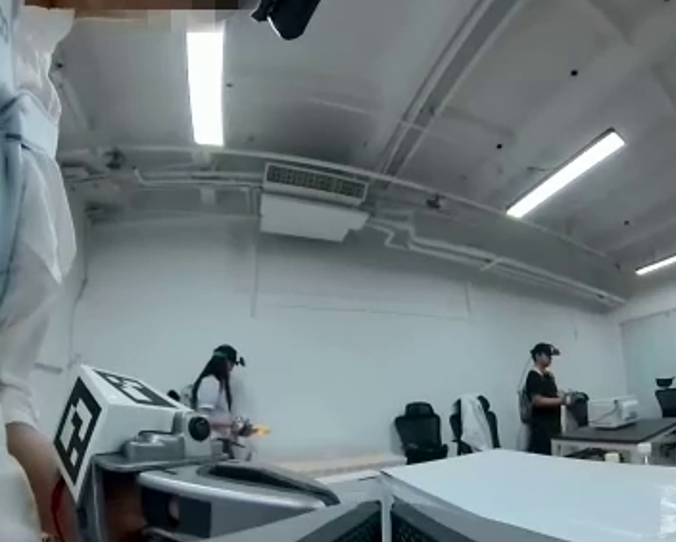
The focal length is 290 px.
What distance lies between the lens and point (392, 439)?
2.543 metres

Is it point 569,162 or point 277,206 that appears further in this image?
point 277,206

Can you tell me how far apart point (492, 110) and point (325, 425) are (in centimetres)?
334.6

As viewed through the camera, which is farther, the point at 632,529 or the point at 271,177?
the point at 271,177

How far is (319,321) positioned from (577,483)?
9.048 ft

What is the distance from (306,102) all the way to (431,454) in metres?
3.331

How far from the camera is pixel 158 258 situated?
2.811 m

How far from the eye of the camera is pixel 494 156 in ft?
9.624

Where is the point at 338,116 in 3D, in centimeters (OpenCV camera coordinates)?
(-1.8, -132.8, 252.0)

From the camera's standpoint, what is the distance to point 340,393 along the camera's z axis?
264.6 cm

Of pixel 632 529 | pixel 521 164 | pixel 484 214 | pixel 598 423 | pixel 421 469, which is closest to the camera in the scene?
pixel 632 529

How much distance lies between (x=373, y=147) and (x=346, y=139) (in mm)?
259

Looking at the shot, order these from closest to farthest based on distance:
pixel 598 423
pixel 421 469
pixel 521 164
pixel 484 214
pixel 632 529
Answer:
pixel 632 529
pixel 421 469
pixel 598 423
pixel 521 164
pixel 484 214

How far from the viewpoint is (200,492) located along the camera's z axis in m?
0.099

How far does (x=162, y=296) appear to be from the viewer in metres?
2.671

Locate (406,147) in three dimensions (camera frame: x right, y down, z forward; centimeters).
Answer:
(60.7, -119.4, 276.1)

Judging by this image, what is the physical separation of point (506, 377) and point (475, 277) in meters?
1.381

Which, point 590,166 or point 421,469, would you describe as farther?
point 590,166

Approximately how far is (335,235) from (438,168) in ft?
4.539

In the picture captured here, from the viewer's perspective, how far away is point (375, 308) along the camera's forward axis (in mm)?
3096

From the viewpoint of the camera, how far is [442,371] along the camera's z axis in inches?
116.70

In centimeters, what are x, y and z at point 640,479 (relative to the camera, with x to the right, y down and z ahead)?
(34.2, 20.9, 16.3)

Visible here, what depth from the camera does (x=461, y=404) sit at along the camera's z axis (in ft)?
6.981
